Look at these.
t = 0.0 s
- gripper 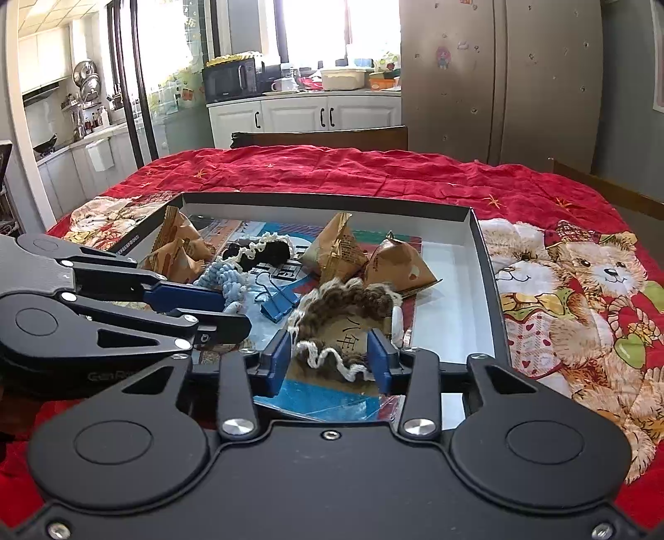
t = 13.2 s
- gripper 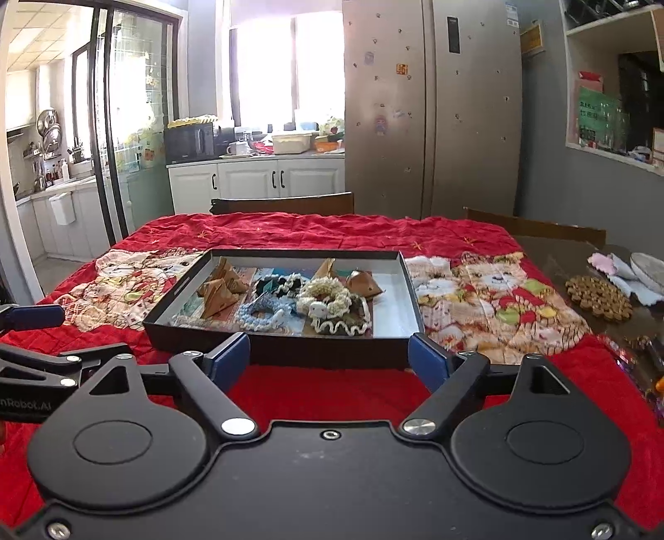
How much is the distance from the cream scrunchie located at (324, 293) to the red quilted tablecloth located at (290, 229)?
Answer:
324 mm
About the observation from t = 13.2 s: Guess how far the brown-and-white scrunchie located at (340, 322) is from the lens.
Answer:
Roughly 344 mm.
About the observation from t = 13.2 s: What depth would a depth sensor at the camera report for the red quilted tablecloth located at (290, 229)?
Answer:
687 mm or so.
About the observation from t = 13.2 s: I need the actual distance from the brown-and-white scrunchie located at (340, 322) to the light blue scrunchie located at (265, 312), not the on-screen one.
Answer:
Straight line: 105 mm.
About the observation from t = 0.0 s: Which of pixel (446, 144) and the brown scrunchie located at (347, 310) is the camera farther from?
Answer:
Pixel (446, 144), I'd say.
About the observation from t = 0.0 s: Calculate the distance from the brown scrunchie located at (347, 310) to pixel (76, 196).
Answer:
~3931 mm
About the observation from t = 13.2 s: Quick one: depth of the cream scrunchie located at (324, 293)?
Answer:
Roughly 394 mm from the viewpoint.
